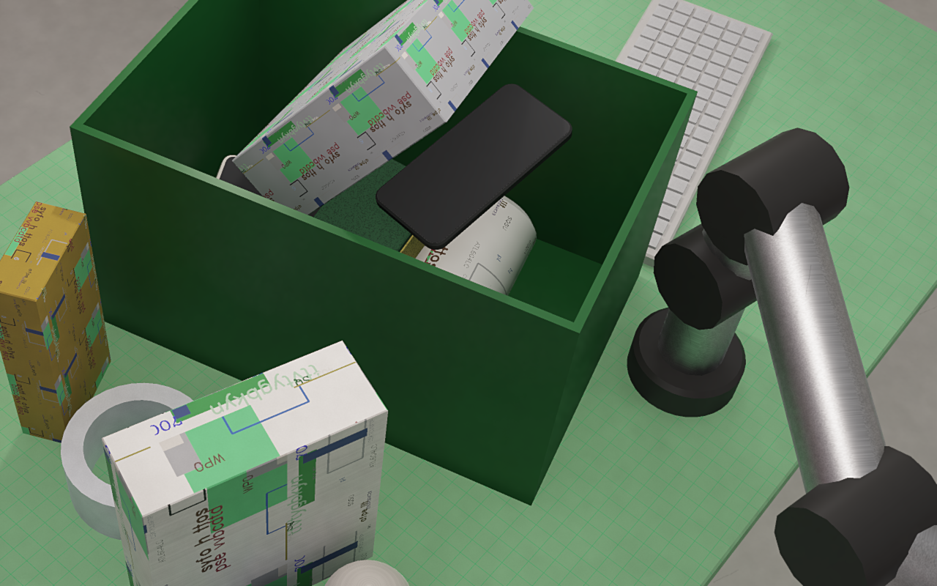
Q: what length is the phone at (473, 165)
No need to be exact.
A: 15 centimetres.
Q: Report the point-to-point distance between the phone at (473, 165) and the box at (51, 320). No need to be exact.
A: 32 centimetres.
